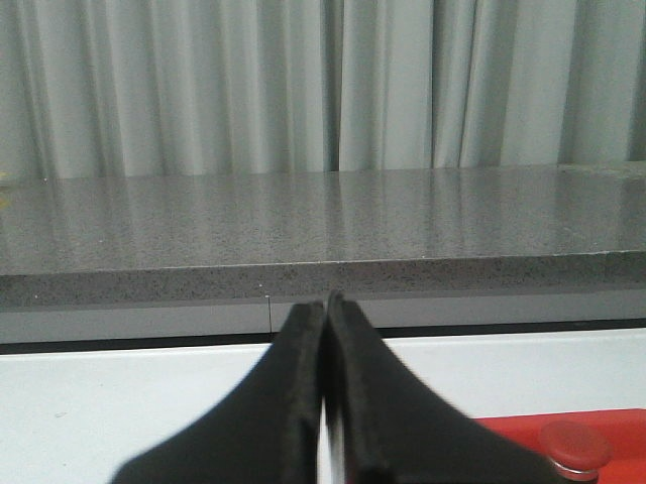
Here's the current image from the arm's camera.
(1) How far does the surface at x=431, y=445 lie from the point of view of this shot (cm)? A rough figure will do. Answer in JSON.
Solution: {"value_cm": 6}
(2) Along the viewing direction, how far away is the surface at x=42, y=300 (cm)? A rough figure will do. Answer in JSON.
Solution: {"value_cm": 56}
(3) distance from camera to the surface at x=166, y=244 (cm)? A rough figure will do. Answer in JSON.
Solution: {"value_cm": 64}
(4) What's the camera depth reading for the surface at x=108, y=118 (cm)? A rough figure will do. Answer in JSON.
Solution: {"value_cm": 109}
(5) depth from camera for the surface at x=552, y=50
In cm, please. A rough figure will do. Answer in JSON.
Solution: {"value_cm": 101}
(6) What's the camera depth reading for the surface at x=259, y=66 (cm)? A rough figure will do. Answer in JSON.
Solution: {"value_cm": 102}
